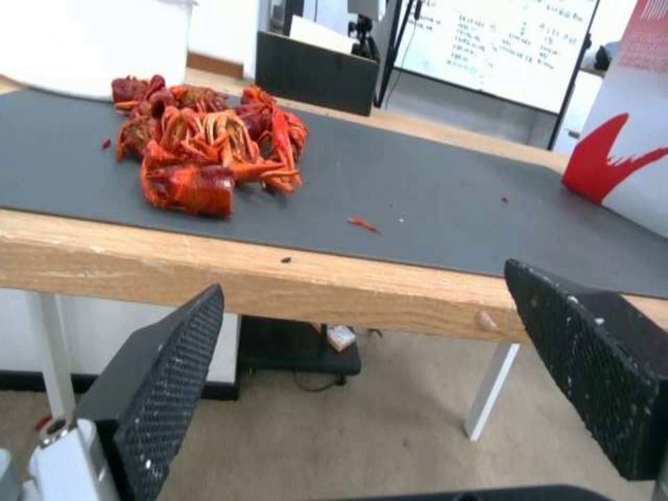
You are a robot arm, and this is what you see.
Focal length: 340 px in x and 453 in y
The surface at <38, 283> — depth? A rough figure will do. about 7 inches
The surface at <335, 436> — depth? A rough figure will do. about 42 inches
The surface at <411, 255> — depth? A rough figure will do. about 9 inches
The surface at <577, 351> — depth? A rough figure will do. about 3 inches
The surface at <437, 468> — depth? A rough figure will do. about 41 inches
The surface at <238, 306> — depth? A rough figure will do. about 7 inches
